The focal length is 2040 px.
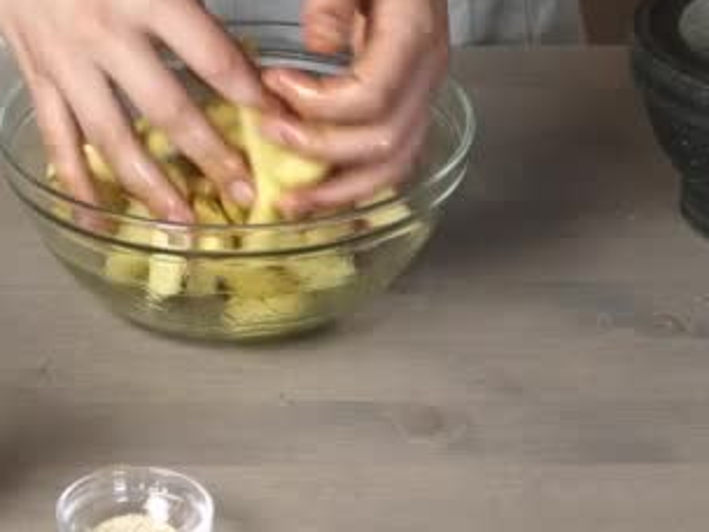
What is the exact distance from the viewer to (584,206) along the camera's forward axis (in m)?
1.26

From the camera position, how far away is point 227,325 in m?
1.08

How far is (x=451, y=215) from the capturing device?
1254 millimetres

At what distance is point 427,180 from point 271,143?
90 mm

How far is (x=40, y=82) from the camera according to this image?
1.10m

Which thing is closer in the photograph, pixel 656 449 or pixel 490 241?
pixel 656 449

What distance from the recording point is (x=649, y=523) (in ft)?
3.17

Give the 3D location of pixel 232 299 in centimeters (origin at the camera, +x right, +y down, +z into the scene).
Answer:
(-6, 2, 106)

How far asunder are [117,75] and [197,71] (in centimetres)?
5

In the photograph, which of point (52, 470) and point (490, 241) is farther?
point (490, 241)

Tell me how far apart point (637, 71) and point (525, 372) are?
0.21 metres

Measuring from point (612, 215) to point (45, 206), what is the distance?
372 millimetres

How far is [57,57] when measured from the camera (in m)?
1.08

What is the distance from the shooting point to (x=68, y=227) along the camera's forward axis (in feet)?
3.46

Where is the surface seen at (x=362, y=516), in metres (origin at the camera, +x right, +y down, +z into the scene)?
(0.00, 0.12, 0.96)

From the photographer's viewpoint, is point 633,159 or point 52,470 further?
point 633,159

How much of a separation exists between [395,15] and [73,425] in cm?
28

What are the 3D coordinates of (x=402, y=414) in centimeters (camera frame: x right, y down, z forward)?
(2, 8, 105)

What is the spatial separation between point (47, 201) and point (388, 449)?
0.73 ft

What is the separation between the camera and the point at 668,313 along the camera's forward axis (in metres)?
1.15

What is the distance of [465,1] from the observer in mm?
1541
